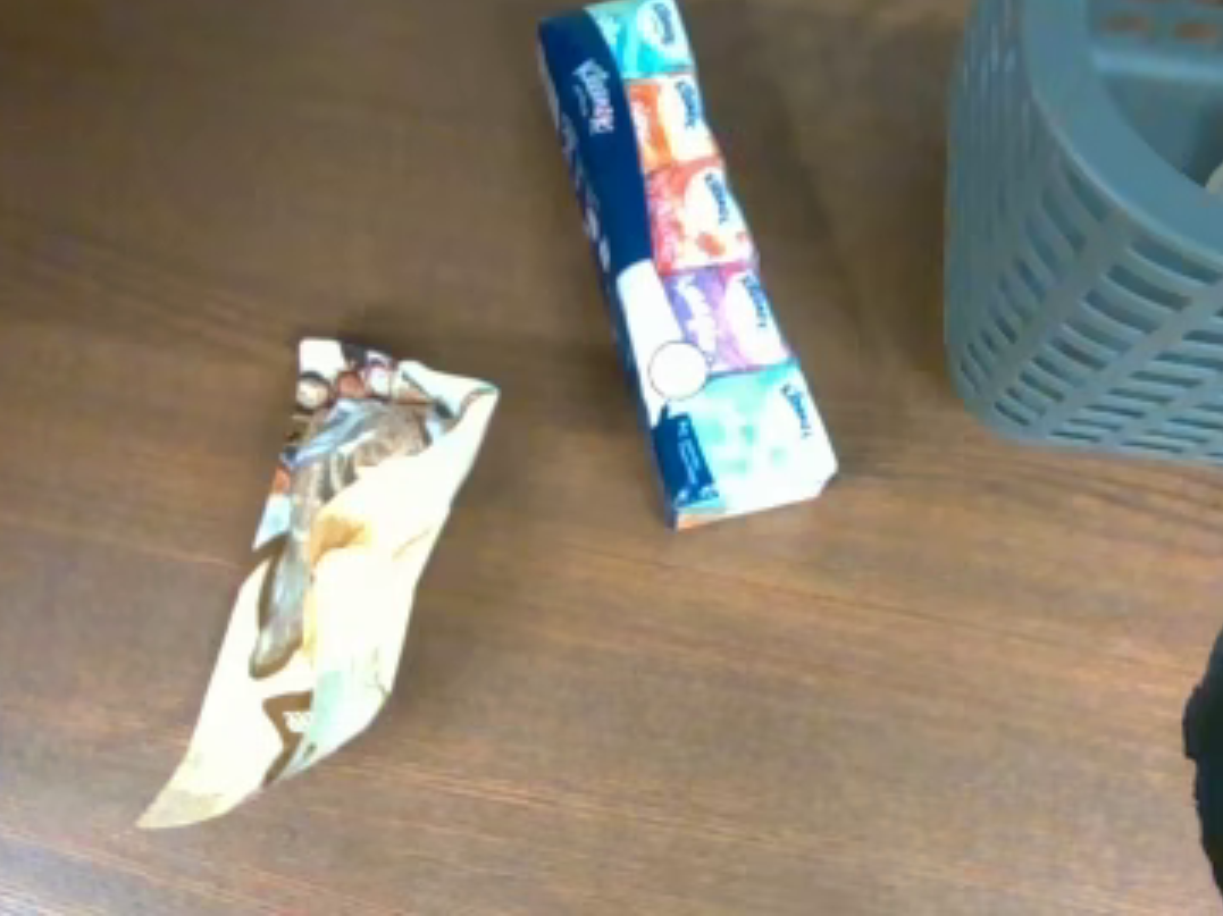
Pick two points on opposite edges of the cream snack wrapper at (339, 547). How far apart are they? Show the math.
Physical size ~ 18.2 cm
Opposite edges: (257, 792), (402, 363)
Size in pixels = sqrt((402 - 257)**2 + (792 - 363)**2) = 453 px
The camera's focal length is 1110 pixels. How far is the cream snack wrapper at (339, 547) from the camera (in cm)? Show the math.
Depth = focal length * physical size / size in pixels = 1110 * 18.2 / 453 = 44.6 cm
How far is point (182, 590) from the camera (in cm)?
50.1
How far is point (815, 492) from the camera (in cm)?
52.4
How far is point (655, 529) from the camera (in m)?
0.516
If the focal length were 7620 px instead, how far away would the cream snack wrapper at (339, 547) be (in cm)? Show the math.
Depth = focal length * physical size / size in pixels = 7620 * 18.2 / 453 = 306.1 cm
